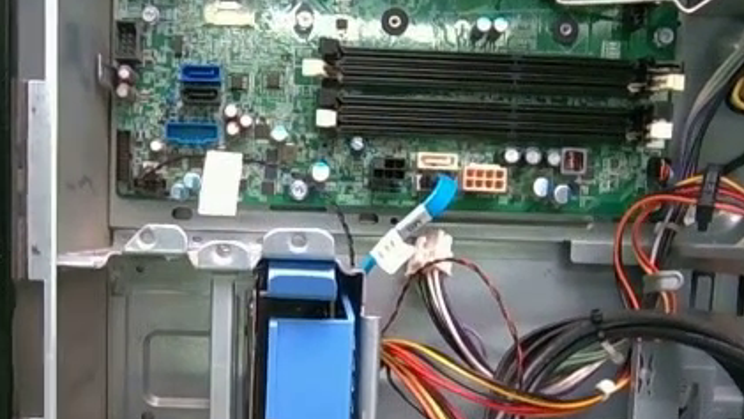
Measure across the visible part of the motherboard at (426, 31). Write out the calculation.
True size ≈ 24.5 cm
Edges: (117, 23), (675, 38)
Size in the image = √((675 - 117)² + (38 - 23)²) = 558 px
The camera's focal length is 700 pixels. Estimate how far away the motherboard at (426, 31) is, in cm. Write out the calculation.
Depth = focal length · true size / size in the image = 700 · 24.5 / 558 = 30.7 cm
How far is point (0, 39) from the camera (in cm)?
14.9
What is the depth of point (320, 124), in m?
0.29
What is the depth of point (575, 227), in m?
0.32
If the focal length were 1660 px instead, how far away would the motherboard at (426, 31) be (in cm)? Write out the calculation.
Depth = focal length · true size / size in the image = 1660 · 24.5 / 558 = 72.9 cm
